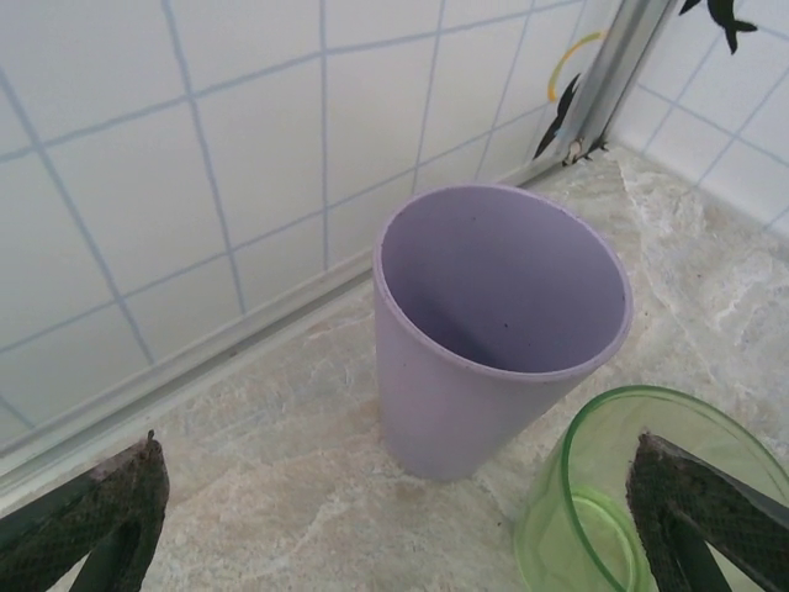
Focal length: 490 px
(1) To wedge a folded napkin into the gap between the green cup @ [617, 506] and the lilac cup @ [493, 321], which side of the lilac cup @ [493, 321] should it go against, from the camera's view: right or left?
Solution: right
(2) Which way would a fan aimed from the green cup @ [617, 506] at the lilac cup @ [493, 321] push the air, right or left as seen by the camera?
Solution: left
